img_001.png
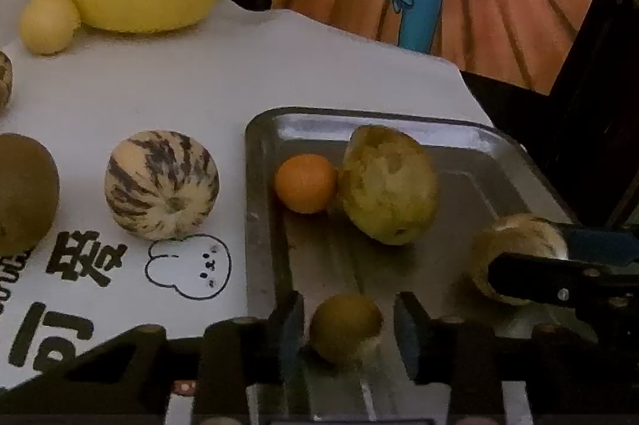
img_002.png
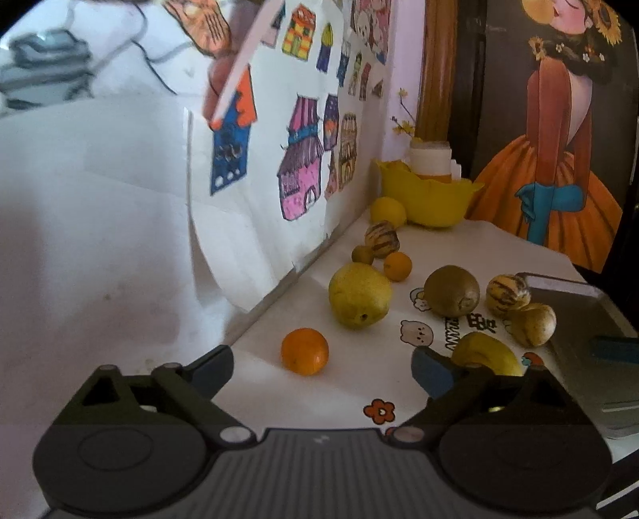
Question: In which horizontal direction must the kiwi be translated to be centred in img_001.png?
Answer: right

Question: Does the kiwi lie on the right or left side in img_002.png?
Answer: right

